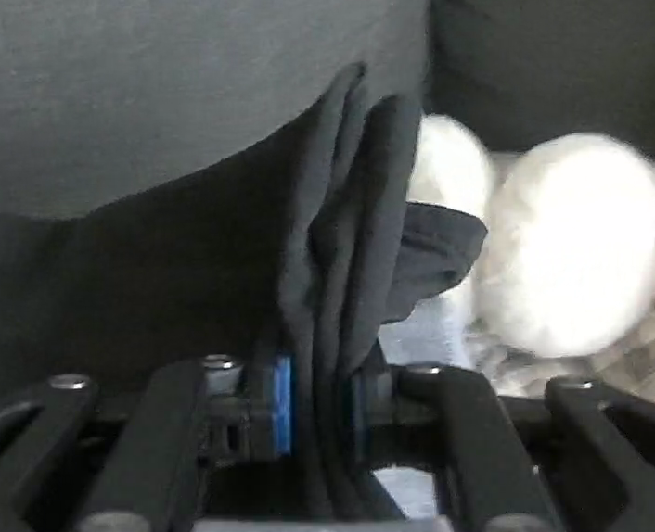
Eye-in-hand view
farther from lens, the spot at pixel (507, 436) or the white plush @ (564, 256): the white plush @ (564, 256)
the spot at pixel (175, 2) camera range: 31 cm
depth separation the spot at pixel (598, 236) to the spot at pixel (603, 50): 9 cm
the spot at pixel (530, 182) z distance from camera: 29 cm
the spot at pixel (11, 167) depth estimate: 33 cm
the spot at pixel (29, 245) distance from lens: 18 cm
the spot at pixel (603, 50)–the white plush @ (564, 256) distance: 16 cm
